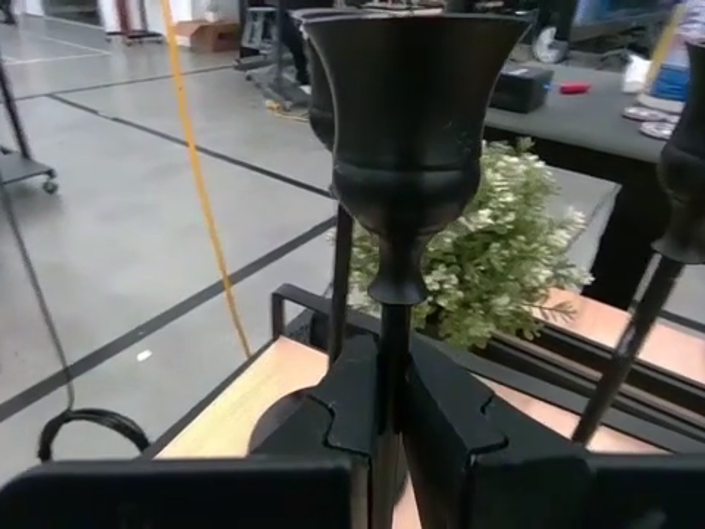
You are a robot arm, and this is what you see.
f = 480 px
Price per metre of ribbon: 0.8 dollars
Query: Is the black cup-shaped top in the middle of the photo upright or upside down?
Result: Upright
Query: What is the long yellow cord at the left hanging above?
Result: The yellow cord hangs above the grey floor with dark lines.
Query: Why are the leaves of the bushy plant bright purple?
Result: They aren't purple; the plant's leaves are green with pale whitish tips.
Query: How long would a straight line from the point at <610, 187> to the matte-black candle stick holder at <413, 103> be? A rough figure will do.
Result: Approximately 0.78 metres.
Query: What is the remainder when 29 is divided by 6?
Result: The remainder is 5, because 6 times 4 is 24.
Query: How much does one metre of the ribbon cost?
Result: 0.8 dollars
